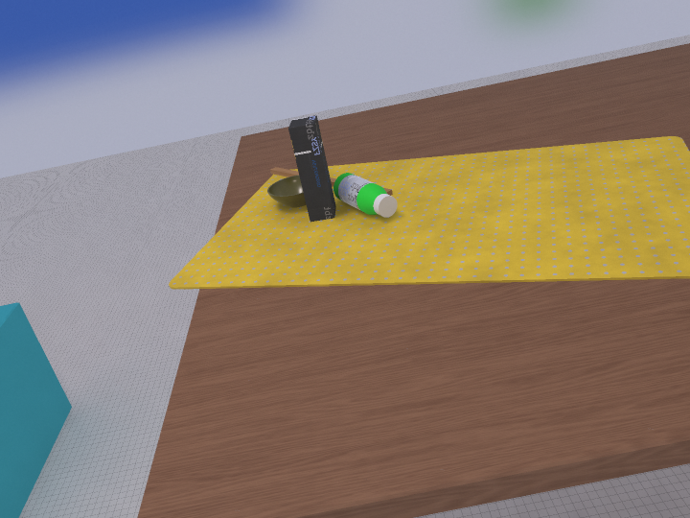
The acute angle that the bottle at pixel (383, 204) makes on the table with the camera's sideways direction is 61 degrees.
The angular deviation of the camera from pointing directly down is 63 degrees.
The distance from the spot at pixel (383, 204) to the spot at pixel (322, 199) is 9.6 cm.
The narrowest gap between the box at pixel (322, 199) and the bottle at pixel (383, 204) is 0.5 cm.
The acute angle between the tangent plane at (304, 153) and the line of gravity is 0 degrees.
